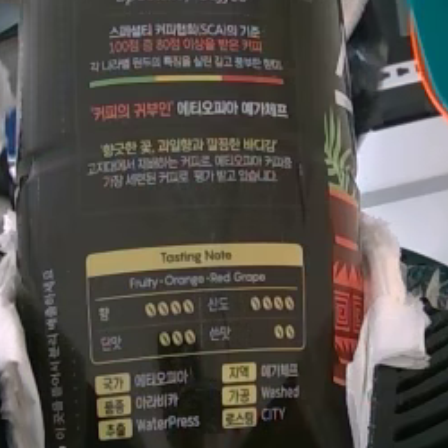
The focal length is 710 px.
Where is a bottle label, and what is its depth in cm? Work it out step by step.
Location: (190, 190)
Edge pixels: (18, 186), (353, 180)
Apparent size = √((353 − 18)² + (186 − 180)²) = 335 px
Physical size ≈ 5.0 cm
Distance = focal length × physical size ÷ apparent size = 710 × 5.0 ÷ 335 = 10.6 cm
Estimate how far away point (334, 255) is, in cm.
10.3
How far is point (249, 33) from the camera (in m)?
0.10
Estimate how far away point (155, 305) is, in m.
0.10
